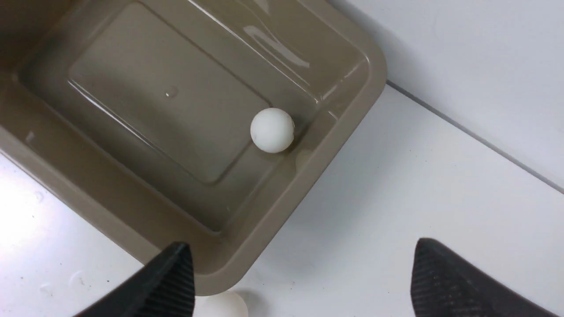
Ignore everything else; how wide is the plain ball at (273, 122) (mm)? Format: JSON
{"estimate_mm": 37}
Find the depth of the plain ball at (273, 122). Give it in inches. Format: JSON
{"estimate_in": 13.3}
